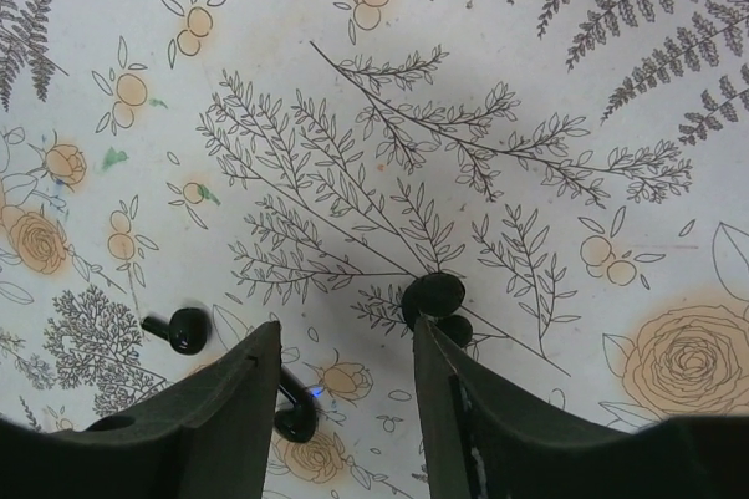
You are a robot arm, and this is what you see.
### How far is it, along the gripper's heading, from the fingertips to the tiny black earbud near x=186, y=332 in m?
0.020

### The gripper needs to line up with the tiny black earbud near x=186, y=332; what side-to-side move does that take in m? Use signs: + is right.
-0.062

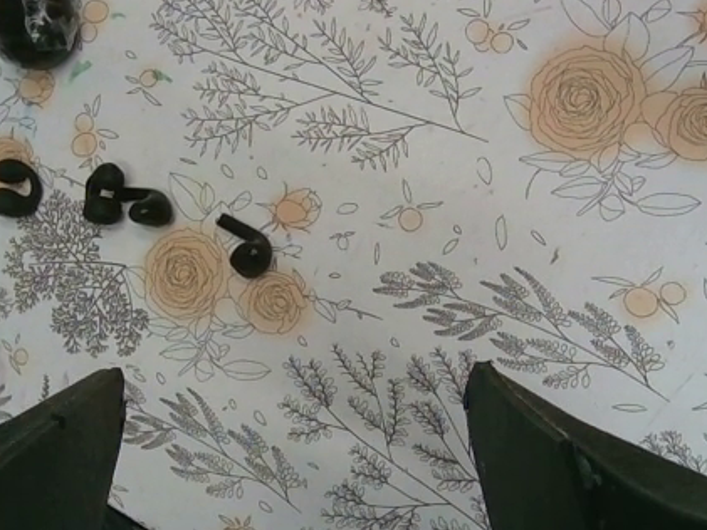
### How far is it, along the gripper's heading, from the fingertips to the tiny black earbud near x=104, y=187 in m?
0.141

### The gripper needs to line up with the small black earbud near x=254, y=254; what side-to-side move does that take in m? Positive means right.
-0.018

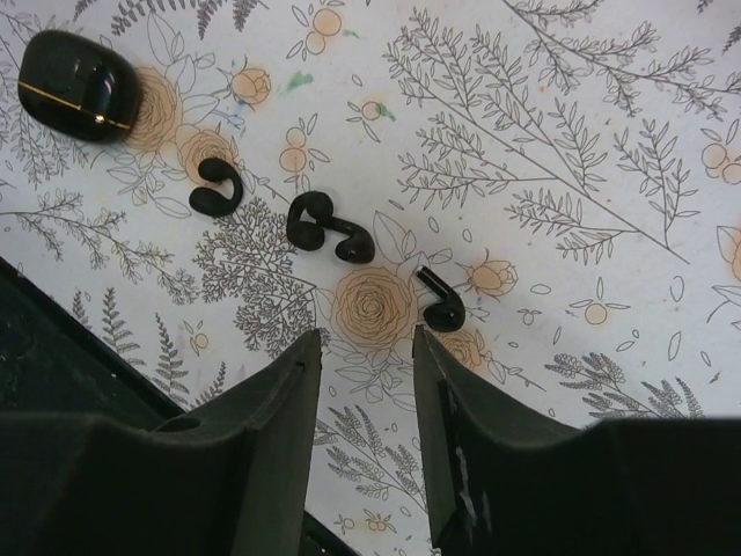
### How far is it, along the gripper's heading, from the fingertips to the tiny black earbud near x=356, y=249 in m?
0.056

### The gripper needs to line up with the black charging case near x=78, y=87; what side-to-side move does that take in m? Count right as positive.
-0.129

